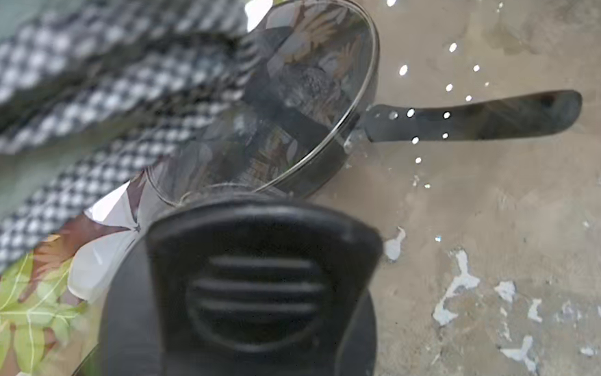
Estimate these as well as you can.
Estimate the camera's range to the point at (530, 283).
37.0 cm.
What depth does the camera see the point at (252, 324) at?
7.4 cm.
When you look at this picture and think about how far things are from the camera, which would you say is nearer, the point at (292, 327) or the point at (85, 279)?
The point at (292, 327).
depth of the point at (302, 360)
7.7 cm.
I'd like the distance from the camera to the point at (70, 281).
61.0 cm.
80 cm: is the point at (438, 362) farther than that from the camera? Return a boolean.
False
How distant is the point at (530, 283) from the point at (70, 281)?
54.5 cm.
